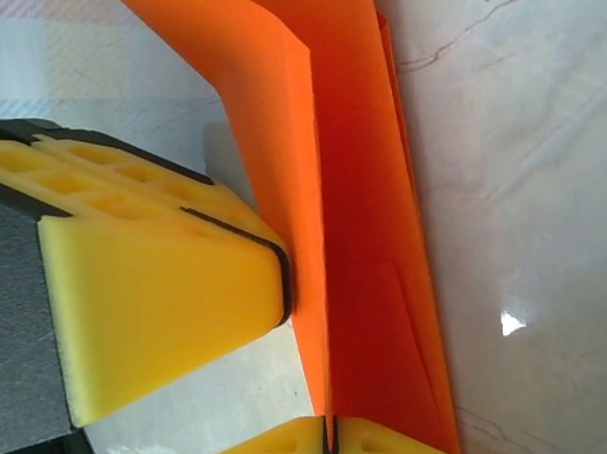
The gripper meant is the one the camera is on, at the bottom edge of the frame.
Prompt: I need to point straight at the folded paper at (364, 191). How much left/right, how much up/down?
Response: right: 1 cm and up: 4 cm

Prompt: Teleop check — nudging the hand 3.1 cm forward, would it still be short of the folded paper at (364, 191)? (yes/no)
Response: no

